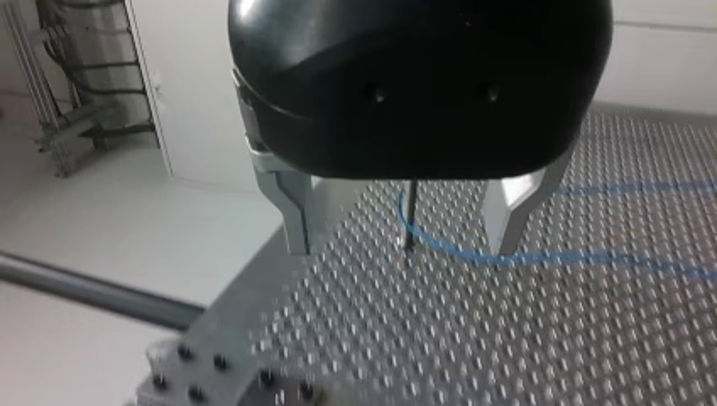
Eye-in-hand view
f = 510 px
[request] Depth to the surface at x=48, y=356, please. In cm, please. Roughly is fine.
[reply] About 130cm.
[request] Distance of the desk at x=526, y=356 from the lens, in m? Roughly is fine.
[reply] 0.39m from the camera.
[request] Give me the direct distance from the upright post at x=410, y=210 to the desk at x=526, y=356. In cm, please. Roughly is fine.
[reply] Around 16cm.
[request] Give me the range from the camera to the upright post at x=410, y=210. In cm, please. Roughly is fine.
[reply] Maybe 48cm.
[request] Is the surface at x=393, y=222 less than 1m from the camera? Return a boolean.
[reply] True
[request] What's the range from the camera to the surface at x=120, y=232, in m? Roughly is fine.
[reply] I'd say 1.65m.
